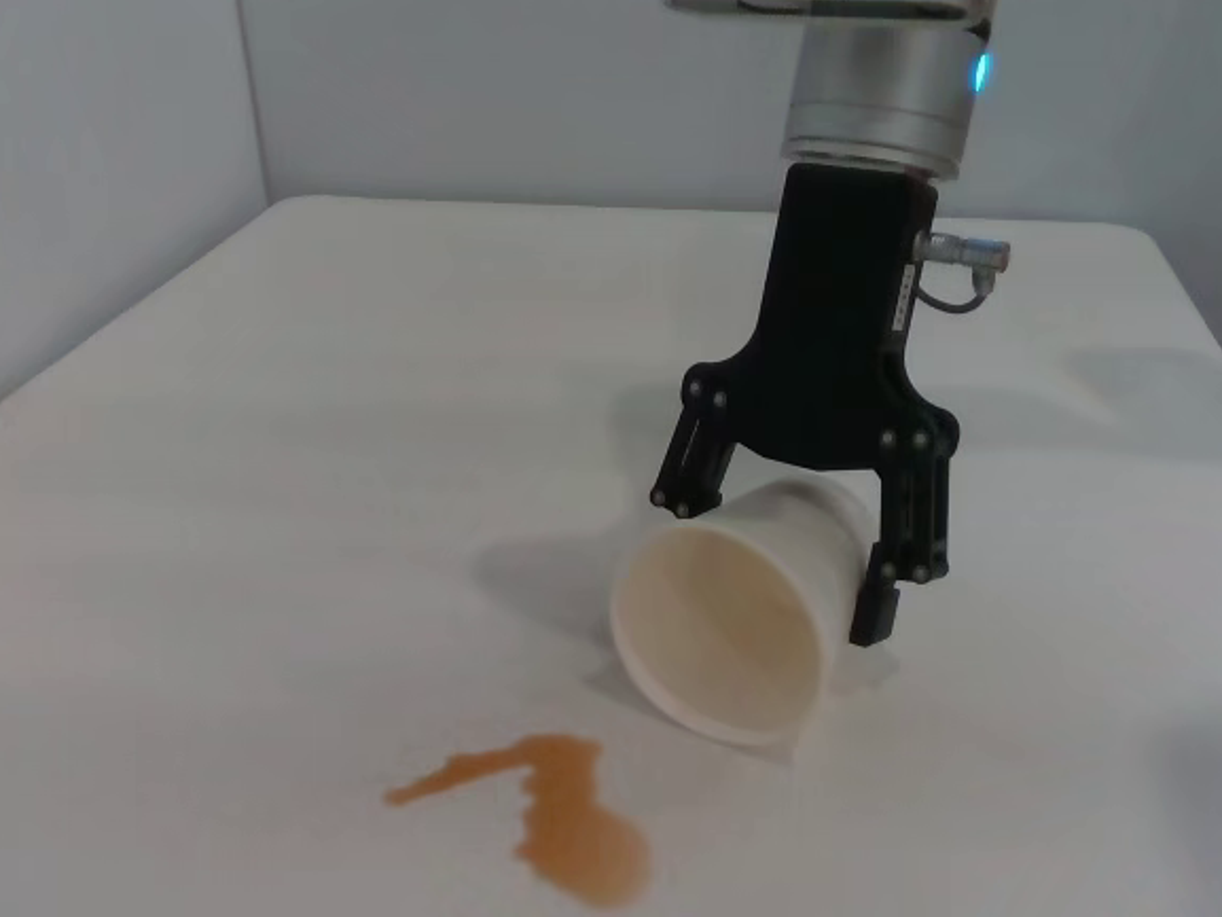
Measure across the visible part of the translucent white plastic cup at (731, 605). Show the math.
Actual size: about 7.8 cm
Edge pixels: (612, 582), (849, 628)
Apparent size = sqrt((849 - 612)^2 + (628 - 582)^2) = 241 px
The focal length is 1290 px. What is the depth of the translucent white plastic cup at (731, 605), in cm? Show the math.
Depth = focal length * actual size / apparent size = 1290 * 7.8 / 241 = 41.8 cm
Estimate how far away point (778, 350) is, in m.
0.399
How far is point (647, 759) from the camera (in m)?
0.399
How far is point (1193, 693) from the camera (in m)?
0.427
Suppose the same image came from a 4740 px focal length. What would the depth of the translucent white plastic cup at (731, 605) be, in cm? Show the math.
Depth = focal length * actual size / apparent size = 4740 * 7.8 / 241 = 153.4 cm
